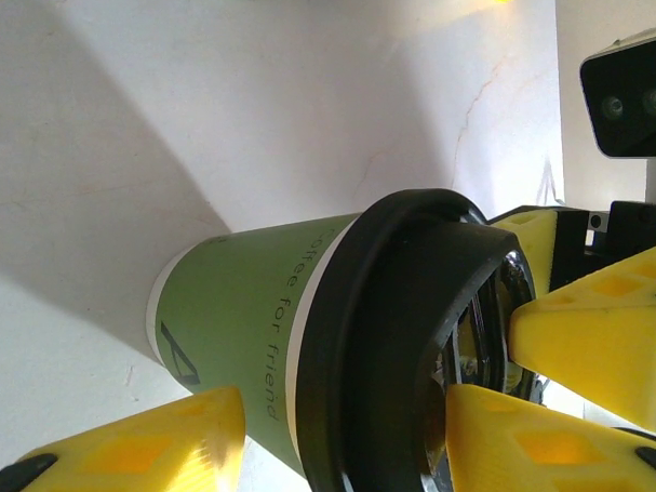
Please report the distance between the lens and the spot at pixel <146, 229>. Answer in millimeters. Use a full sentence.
In camera coordinates, the spot at pixel <146, 229> has a depth of 162 mm.
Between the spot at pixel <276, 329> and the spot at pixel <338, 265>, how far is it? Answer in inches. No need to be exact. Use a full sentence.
A straight line from the spot at pixel <338, 265> to the spot at pixel <276, 329> would be 1 in long.
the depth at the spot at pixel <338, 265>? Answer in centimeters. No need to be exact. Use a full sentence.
Looking through the camera, the spot at pixel <338, 265> is about 9 cm away.
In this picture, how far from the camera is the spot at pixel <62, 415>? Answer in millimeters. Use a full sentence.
From where the picture was taken, the spot at pixel <62, 415> is about 143 mm away.
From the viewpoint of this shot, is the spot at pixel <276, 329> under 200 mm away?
yes
